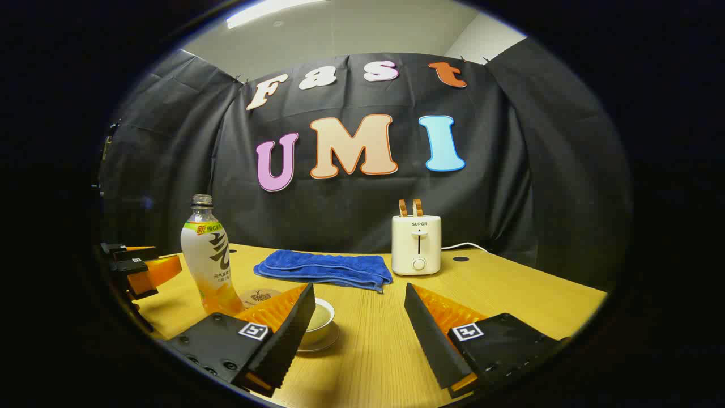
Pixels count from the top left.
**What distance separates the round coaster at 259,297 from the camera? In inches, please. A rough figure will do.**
around 11 in

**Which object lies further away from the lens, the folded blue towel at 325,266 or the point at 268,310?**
the folded blue towel at 325,266

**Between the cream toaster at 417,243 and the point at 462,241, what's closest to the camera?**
the cream toaster at 417,243

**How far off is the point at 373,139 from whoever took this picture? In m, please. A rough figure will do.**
around 0.80 m

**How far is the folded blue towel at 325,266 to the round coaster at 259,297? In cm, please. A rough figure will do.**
around 19 cm

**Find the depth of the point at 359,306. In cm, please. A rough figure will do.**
around 28 cm

